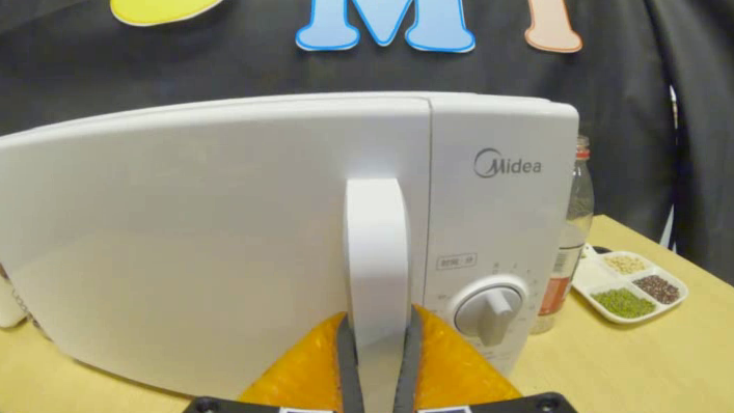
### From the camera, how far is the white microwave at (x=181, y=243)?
It's roughly 14.3 centimetres from the lens.

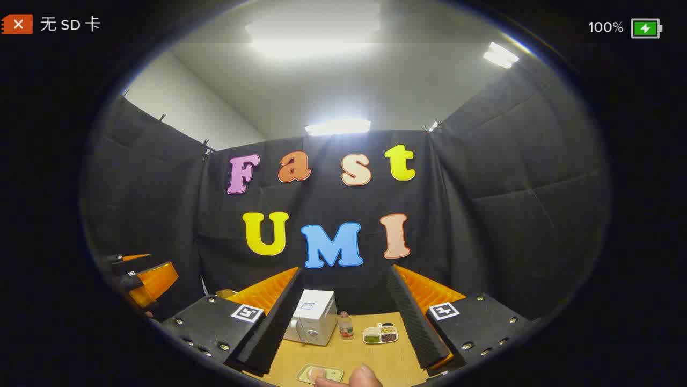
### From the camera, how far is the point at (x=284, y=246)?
It's roughly 90.5 centimetres from the lens.

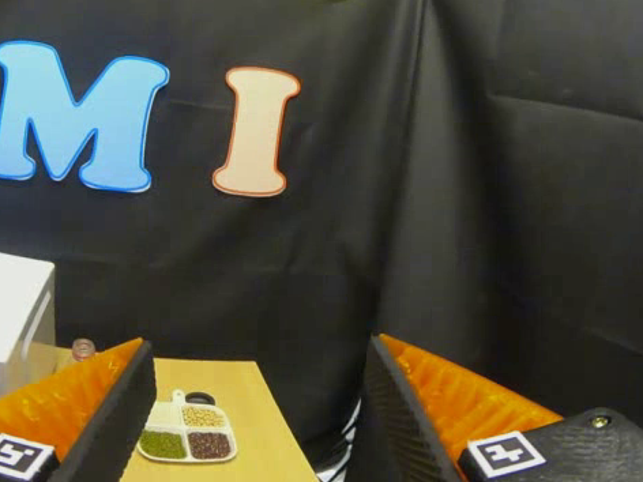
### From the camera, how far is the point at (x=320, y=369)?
It's roughly 99.4 centimetres from the lens.

